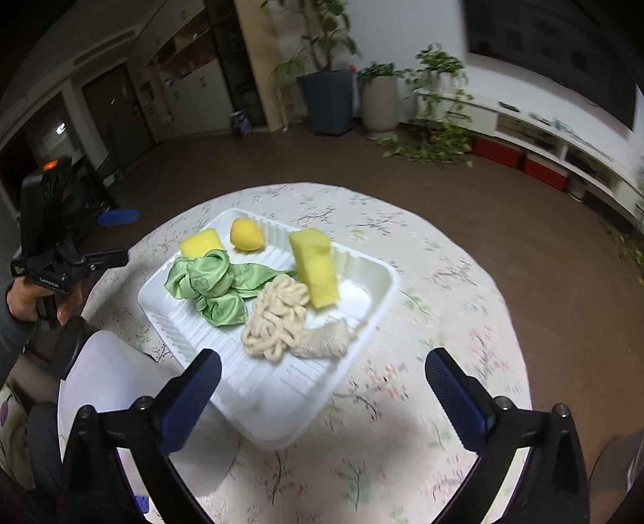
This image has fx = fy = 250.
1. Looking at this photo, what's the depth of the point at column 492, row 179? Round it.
43 inches
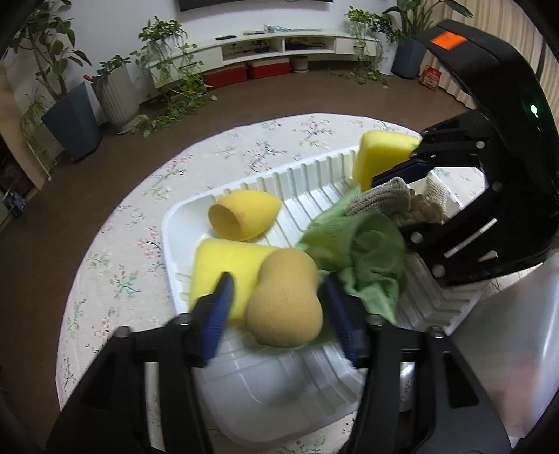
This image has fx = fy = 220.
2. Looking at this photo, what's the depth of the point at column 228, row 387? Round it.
5 inches
